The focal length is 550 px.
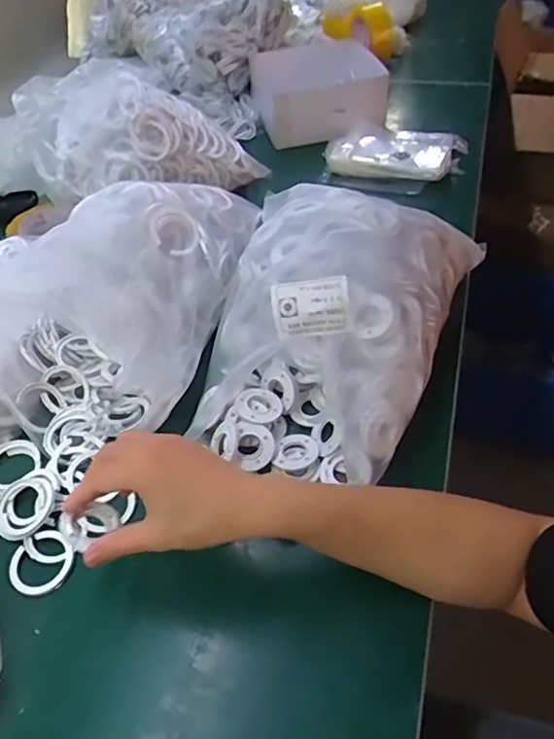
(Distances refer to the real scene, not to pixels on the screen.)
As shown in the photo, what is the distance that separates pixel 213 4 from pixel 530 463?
1200mm

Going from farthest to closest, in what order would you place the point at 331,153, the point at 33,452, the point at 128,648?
the point at 331,153 > the point at 33,452 > the point at 128,648

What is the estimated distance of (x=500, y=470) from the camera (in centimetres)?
141.0

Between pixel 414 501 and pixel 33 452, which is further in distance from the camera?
pixel 33 452

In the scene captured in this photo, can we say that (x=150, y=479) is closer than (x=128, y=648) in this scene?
Yes

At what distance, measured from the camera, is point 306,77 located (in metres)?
1.102

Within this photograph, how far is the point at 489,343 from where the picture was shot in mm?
1529

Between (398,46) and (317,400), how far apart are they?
0.903 m

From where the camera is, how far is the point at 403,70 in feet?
3.685

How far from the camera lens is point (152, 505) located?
0.370 meters

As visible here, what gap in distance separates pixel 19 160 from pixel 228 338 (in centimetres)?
50.4

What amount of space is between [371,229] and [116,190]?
27.9cm

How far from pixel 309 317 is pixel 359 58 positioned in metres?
0.697

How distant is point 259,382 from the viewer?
0.551 m

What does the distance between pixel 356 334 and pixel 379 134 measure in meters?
0.549

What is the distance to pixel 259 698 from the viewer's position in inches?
14.77

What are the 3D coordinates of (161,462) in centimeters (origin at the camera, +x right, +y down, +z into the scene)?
(-7.7, 6.2, 36.9)

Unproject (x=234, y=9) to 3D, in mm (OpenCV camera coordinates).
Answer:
(-72, -617, 943)

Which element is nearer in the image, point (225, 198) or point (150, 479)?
point (150, 479)

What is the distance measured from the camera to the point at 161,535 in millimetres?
370

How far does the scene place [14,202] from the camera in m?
0.865

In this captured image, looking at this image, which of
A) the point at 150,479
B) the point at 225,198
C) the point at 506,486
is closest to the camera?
the point at 150,479

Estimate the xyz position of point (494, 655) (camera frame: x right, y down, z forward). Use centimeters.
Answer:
(20.3, 26.7, 51.4)
